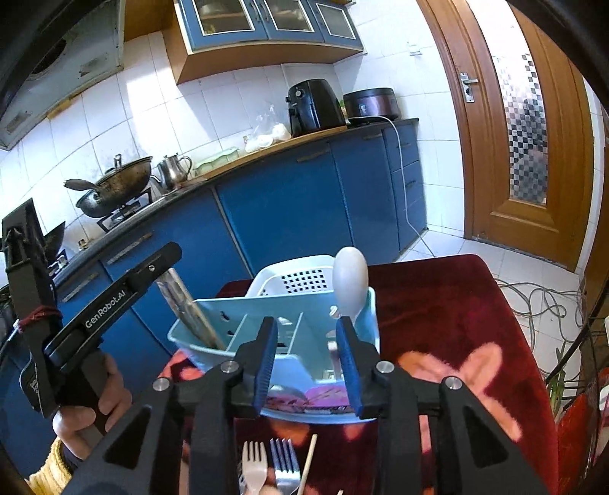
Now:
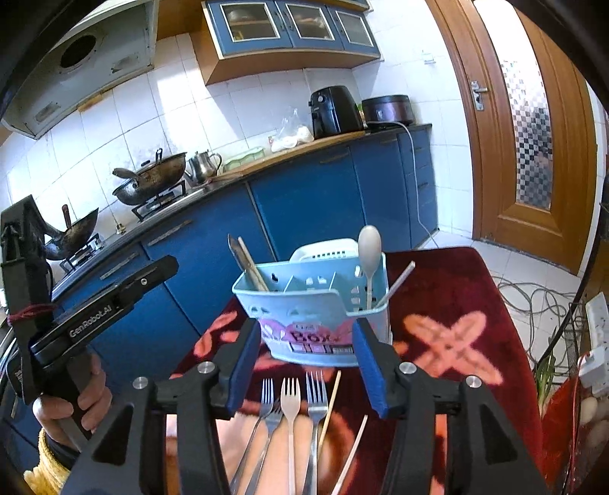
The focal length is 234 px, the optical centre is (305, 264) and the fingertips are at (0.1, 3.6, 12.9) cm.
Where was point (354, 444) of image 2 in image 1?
out of view
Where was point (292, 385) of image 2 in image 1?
[256, 449]
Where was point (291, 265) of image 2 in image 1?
[246, 301]
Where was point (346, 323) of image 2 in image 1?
[316, 389]
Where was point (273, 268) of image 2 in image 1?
[223, 303]
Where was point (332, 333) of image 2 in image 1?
[300, 398]
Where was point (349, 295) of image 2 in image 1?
[324, 339]
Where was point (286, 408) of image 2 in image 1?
[249, 478]
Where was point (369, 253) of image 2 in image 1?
[348, 289]
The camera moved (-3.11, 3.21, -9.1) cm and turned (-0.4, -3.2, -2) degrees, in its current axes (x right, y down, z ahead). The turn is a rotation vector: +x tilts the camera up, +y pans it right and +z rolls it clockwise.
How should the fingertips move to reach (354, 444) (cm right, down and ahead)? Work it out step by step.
In image 1: out of view, so can't triangulate
Estimated depth ≈ 19.6 cm
Right of the camera ≈ 5.4 cm
Down from the camera ≈ 19.8 cm
From the fingertips = (right, down, depth) − fingertips = (5.4, 19.8, 19.6) − (0.1, 3.6, 12.9) = (5.3, 16.2, 6.7) cm
If I closed now, would that point be between the fingertips? no
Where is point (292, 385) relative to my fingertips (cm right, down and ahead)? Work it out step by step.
In image 1: (256, 449)
Lens distortion: too large to triangulate
Estimated depth ≈ 28.3 cm
Right of the camera ≈ -1.7 cm
Down from the camera ≈ 16.2 cm
From the fingertips = (right, down, depth) − fingertips = (-1.7, 16.2, 28.3) − (0.1, 3.6, 12.9) = (-1.8, 12.6, 15.4) cm
If I closed now, would that point be between the fingertips? no
